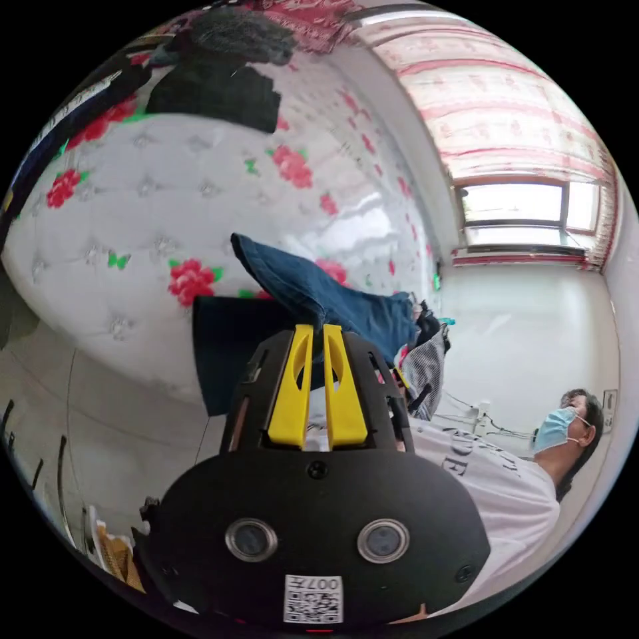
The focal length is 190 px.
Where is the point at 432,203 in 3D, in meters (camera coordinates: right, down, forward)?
(1.208, -1.327, 1.588)

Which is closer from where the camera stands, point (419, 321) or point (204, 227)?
point (204, 227)

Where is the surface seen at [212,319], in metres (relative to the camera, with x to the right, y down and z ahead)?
(-0.203, -0.010, 0.307)

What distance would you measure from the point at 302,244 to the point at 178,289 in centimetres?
31.5

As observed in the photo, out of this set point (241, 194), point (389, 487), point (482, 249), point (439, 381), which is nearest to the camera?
point (389, 487)

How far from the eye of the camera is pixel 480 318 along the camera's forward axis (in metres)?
1.783

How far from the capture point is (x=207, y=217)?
0.912ft

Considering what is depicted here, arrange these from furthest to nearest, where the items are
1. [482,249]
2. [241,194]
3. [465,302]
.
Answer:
[465,302] → [482,249] → [241,194]

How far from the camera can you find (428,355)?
1075 mm

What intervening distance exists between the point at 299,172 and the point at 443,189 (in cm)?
186.8

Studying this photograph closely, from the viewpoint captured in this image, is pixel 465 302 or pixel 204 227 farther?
pixel 465 302

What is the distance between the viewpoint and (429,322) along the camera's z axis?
1174mm

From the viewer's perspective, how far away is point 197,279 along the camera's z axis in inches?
10.93

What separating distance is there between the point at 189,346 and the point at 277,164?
0.488m

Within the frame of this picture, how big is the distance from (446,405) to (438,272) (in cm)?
170.1

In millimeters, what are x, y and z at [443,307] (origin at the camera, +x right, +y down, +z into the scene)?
(1575, -217, 2142)

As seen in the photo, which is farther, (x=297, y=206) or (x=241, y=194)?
(x=297, y=206)

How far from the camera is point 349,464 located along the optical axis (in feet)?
0.156

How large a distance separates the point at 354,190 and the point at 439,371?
113.9 centimetres

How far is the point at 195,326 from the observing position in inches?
10.87

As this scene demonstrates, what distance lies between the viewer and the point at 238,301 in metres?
0.339

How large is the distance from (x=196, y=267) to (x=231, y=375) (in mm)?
210

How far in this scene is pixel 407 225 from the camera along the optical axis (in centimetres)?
120.3
